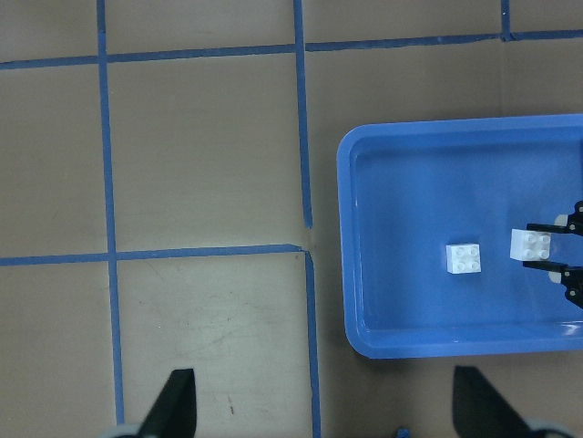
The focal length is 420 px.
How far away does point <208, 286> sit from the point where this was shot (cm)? About 51.7 cm
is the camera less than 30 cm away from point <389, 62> No
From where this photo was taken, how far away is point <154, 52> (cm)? About 51.6 cm
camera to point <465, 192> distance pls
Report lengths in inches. About 19.9 in
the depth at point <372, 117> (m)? About 0.509 m
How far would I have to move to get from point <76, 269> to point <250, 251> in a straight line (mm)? About 217 mm
